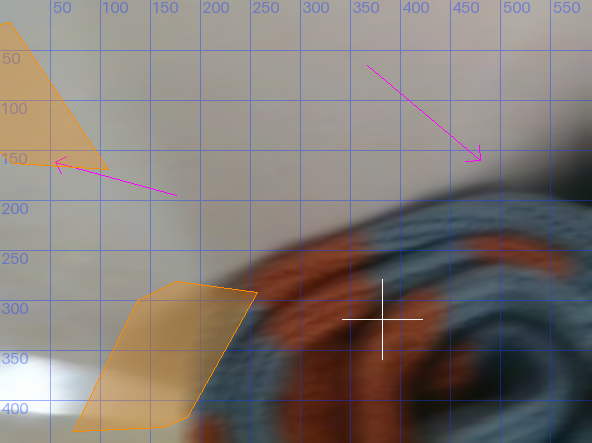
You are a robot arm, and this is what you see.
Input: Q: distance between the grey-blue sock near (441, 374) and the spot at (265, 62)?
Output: roughly 0.033m
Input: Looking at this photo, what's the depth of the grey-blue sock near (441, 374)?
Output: roughly 0.075m
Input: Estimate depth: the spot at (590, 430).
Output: roughly 0.069m
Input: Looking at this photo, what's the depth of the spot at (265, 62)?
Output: roughly 0.059m
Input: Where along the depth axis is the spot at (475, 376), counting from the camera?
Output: roughly 0.075m
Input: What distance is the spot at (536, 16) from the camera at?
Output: roughly 0.066m
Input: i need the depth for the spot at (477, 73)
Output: roughly 0.068m
